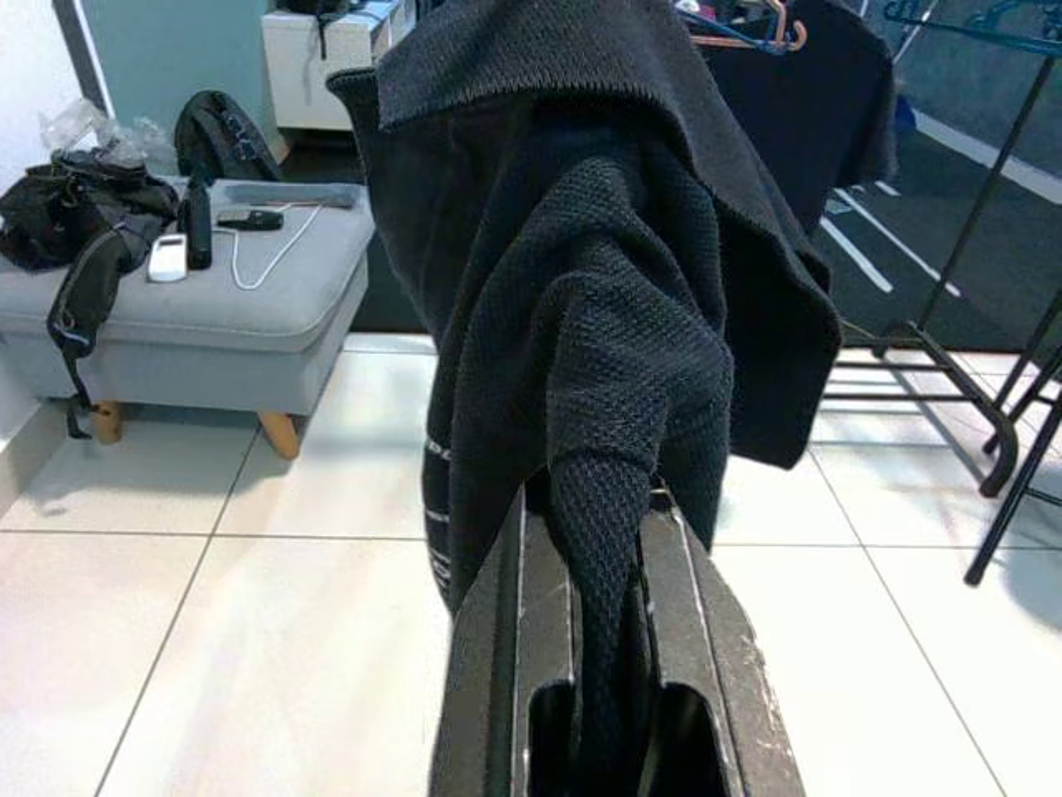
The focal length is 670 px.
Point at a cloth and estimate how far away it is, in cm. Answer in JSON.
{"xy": [603, 258], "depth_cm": 10.4}
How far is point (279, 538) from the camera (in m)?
1.033
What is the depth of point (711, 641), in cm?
6.7
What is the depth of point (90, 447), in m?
1.121
